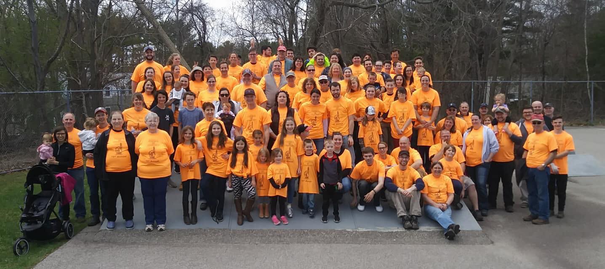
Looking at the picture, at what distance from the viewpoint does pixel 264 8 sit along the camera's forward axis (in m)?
24.3

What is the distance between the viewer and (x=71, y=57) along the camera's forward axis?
1780cm

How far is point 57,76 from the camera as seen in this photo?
17438 mm

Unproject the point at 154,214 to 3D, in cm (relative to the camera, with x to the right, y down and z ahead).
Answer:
(-230, 125, 639)

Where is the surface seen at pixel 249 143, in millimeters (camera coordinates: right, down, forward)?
(-904, 163, 7062)

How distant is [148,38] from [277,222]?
57.9ft

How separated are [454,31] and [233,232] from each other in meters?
14.1

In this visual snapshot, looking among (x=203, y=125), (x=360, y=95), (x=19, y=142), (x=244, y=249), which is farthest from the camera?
(x=19, y=142)

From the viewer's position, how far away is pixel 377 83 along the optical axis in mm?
9039

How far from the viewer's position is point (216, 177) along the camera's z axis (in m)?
6.57

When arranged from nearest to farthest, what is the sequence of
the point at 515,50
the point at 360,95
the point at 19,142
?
the point at 360,95, the point at 19,142, the point at 515,50

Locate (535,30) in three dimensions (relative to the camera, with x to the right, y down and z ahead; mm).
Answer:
(14186, -6337, 25000)

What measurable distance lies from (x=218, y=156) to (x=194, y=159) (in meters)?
0.38

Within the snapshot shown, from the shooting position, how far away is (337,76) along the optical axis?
28.9 feet

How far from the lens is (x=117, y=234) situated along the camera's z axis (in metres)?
6.25

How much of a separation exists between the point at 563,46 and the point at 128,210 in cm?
2640

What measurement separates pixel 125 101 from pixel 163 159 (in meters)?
9.77

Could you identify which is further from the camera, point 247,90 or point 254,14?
point 254,14

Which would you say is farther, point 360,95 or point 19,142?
point 19,142

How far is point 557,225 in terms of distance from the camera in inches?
265

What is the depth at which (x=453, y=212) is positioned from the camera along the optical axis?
22.9ft

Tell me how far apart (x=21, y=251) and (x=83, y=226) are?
1.20 metres

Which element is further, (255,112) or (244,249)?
(255,112)
